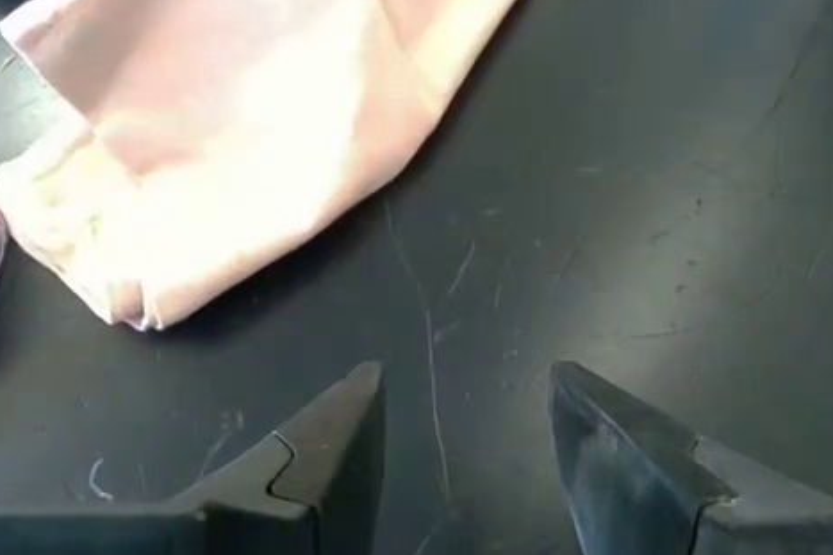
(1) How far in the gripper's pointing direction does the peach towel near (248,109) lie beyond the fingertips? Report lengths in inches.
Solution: 4.3 inches
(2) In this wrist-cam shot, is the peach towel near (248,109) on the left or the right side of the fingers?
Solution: left
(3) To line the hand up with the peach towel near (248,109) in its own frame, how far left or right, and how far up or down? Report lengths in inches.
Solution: left 2.7 inches, up 1.8 inches
